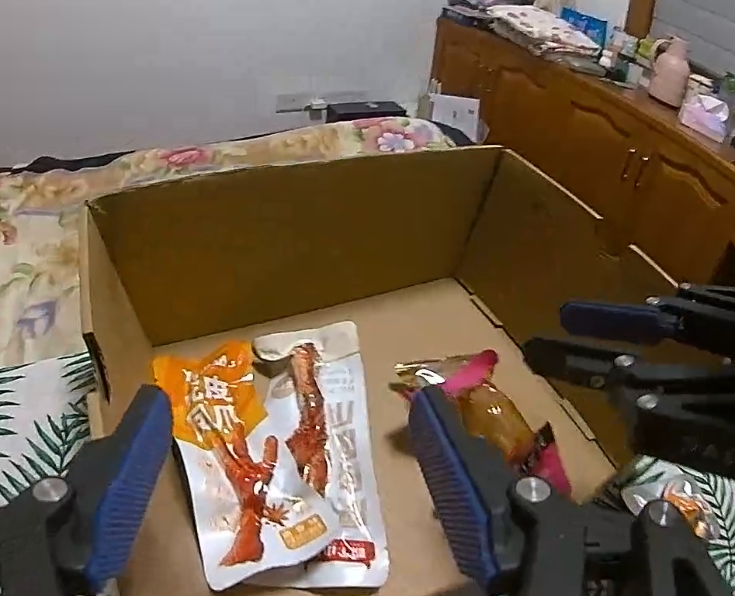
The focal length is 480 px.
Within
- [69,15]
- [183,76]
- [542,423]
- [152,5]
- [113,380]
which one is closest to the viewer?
[113,380]

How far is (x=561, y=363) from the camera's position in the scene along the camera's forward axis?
0.610ft

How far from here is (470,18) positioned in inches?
70.12

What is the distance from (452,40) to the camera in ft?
6.283

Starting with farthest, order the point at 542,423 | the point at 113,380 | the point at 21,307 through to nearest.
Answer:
the point at 21,307 → the point at 542,423 → the point at 113,380

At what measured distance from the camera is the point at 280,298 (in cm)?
33.8

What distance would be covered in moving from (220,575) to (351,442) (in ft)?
0.345

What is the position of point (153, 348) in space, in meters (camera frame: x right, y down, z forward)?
(-0.149, 0.037, 0.310)

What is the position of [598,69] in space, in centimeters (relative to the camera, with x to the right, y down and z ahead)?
(85.2, -78.2, 141.4)

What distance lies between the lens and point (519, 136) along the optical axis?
174.6 cm

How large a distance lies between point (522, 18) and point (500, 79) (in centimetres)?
27.9

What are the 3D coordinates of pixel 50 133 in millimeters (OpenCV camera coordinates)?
(-1212, -638, 1472)

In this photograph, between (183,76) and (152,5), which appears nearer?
(152,5)

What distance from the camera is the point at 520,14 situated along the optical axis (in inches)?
61.45

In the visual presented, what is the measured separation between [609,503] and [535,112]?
1.663 meters

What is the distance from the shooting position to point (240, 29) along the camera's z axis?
159.9 centimetres

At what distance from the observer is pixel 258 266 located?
0.311 m

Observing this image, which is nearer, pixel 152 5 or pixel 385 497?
pixel 385 497

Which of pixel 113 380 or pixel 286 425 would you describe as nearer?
pixel 113 380

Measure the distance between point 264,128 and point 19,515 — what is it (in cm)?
207.9

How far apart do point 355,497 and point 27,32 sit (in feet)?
6.003

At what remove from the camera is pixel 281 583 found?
20.8cm

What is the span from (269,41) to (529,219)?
1.733 meters
